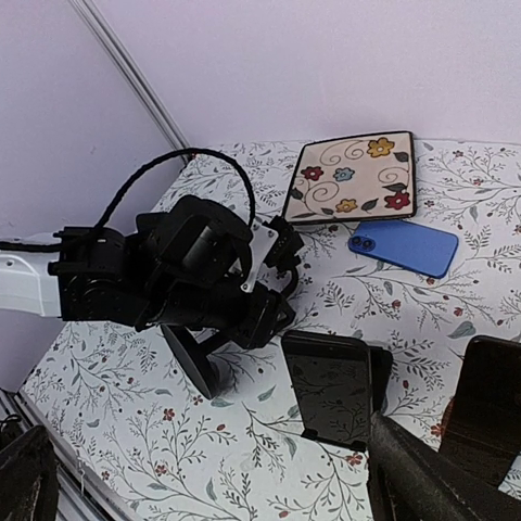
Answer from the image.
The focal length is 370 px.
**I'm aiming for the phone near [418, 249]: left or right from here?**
Right

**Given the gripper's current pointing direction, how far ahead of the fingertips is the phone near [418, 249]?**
About 32.2 cm

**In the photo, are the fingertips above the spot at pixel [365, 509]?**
Yes

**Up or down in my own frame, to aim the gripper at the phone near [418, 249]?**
Down

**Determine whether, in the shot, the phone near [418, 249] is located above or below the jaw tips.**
Above

